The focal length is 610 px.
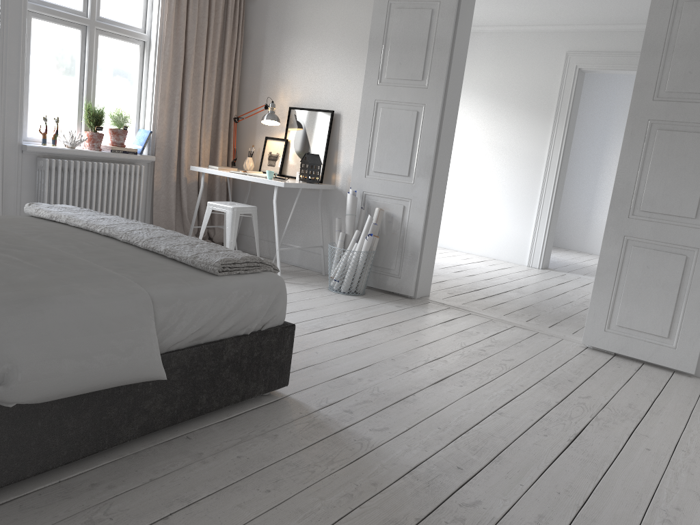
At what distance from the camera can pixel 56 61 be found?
4.53 m

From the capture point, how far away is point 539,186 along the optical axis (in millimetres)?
7195

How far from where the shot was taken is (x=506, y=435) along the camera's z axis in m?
2.50

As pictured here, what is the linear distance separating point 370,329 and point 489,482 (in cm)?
176

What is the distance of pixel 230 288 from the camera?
2.26 meters

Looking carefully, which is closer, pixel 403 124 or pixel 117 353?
pixel 117 353

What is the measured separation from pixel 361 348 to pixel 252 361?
1.09m

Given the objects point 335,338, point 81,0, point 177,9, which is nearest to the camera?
point 335,338

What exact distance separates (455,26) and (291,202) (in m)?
2.04

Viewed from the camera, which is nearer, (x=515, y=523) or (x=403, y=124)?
(x=515, y=523)

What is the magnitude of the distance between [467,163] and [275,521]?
653 cm

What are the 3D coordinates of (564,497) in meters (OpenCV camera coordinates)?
(0.73, 0.81, 2.07)

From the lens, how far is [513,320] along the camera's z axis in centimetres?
448

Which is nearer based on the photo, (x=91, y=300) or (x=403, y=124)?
(x=91, y=300)

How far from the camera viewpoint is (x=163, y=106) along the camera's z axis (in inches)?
201

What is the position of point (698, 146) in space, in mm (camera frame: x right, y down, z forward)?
(2036, -665, 3544)

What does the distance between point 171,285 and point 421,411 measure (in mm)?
1211

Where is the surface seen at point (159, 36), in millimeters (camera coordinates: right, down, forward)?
(-1580, -1857, 5030)

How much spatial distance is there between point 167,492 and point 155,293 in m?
0.62

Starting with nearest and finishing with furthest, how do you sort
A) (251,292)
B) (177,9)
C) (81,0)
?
(251,292)
(81,0)
(177,9)

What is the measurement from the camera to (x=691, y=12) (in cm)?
352

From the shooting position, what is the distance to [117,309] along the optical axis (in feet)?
6.10

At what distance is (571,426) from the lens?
106 inches
